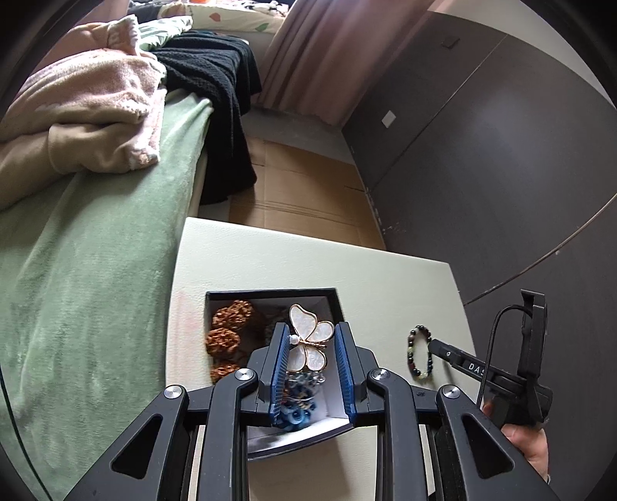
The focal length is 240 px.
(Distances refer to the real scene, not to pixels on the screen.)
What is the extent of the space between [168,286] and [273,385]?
18.4 cm

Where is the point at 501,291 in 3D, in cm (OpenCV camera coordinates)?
(57.4, 7.2, 54.3)

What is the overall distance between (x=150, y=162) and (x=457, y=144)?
37.68 inches

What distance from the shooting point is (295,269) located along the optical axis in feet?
0.843

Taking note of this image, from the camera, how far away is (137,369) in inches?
5.77

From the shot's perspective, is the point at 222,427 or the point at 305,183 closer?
the point at 222,427

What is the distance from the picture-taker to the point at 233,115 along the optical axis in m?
0.516

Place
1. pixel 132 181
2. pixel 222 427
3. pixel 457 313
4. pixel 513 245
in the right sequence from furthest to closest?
pixel 513 245 > pixel 457 313 > pixel 132 181 > pixel 222 427

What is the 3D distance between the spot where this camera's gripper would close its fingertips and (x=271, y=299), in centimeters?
5.6

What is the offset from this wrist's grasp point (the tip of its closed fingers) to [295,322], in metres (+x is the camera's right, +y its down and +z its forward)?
(-0.008, -0.004, 0.002)

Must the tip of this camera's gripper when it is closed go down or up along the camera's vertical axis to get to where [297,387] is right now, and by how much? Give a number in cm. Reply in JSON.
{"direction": "down", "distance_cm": 6.5}

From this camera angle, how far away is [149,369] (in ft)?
0.506

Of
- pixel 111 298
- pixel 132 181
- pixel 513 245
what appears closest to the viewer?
pixel 111 298

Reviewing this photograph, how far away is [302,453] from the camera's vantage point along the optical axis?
0.165 meters

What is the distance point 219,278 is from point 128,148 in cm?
20.7

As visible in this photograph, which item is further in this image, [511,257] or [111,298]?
[511,257]

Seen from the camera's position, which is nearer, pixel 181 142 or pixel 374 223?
pixel 181 142

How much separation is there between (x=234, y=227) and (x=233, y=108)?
0.464 m

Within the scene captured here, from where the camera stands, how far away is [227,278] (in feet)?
0.717

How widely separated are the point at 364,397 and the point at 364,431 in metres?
0.179

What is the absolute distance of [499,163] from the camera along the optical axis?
21.19 inches

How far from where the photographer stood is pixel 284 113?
128.0 cm

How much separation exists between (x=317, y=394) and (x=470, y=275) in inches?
27.52

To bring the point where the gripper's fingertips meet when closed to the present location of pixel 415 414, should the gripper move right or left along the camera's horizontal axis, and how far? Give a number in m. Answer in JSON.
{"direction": "right", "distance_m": 0.032}

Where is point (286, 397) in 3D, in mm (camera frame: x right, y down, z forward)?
(-19, 105, 171)

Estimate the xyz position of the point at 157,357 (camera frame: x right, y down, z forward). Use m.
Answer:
(-0.135, 0.079, 0.166)

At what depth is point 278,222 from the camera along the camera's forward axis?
87.0 centimetres
